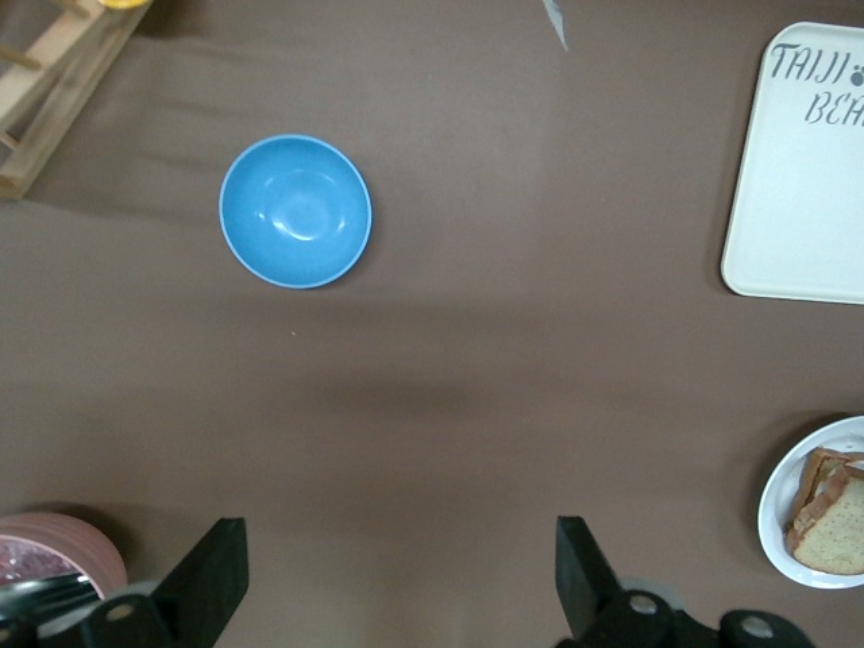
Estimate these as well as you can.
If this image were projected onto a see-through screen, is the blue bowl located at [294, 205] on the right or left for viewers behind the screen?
right

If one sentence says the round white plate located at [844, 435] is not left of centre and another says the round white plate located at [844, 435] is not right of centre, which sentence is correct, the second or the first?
the first

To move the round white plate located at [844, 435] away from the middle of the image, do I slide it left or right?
right

